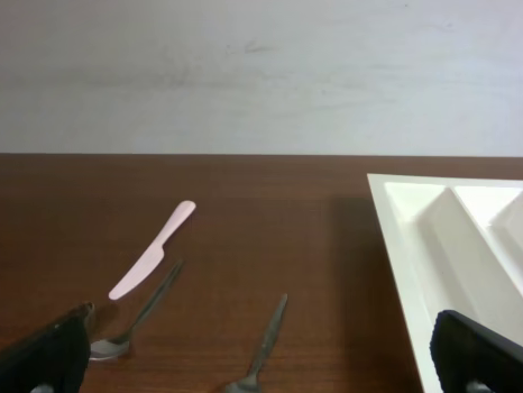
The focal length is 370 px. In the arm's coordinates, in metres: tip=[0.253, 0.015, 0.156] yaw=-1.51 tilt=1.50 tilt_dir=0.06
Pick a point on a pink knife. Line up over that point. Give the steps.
Pink knife: at (153, 256)
Where the gripper would land: below the picture
Error right in the picture: about -0.116 m
Error up in the picture: about 0.236 m
Picture right, in the arm's axes = (cos(yaw), sin(yaw)) = (cos(-1.51), sin(-1.51)) = (0.061, -0.998)
Picture up, in the arm's axes = (-sin(yaw), cos(yaw)) = (0.998, 0.061)
Move = error right * picture right + error up * picture up = -0.116 * (0.061, -0.998) + 0.236 * (0.998, 0.061) = (0.228, 0.130) m
New position = tip + move = (0.253, 0.015) + (0.228, 0.130) = (0.481, 0.145) m
Length of the move = sqrt(0.228^2 + 0.130^2) = 0.262 m
Lined up to begin with (within 0.02 m)? 0.262 >= 0.02, so no
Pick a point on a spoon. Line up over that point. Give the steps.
Spoon: at (108, 348)
Where the gripper would land: below the picture
Error right in the picture: about -0.119 m
Error up in the picture: about 0.119 m
Picture right, in the arm's axes = (cos(yaw), sin(yaw)) = (cos(-1.51), sin(-1.51)) = (0.061, -0.998)
Picture up, in the arm's axes = (-sin(yaw), cos(yaw)) = (0.998, 0.061)
Move = error right * picture right + error up * picture up = -0.119 * (0.061, -0.998) + 0.119 * (0.998, 0.061) = (0.112, 0.126) m
New position = tip + move = (0.253, 0.015) + (0.112, 0.126) = (0.365, 0.141) m
Length of the move = sqrt(0.112^2 + 0.126^2) = 0.169 m
Lined up to begin with (within 0.02 m)? 0.169 >= 0.02, so no
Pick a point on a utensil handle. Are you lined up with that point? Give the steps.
Utensil handle: at (185, 208)
Where the gripper would land: below the picture
Error right in the picture: about -0.098 m
Error up in the picture: about 0.329 m
Picture right, in the arm's axes = (cos(yaw), sin(yaw)) = (cos(-1.51), sin(-1.51)) = (0.061, -0.998)
Picture up, in the arm's axes = (-sin(yaw), cos(yaw)) = (0.998, 0.061)
Move = error right * picture right + error up * picture up = -0.098 * (0.061, -0.998) + 0.329 * (0.998, 0.061) = (0.322, 0.118) m
New position = tip + move = (0.253, 0.015) + (0.322, 0.118) = (0.575, 0.133) m
Length of the move = sqrt(0.322^2 + 0.118^2) = 0.343 m
Lined up (within 0.02 m)? 0.343 >= 0.02, so no
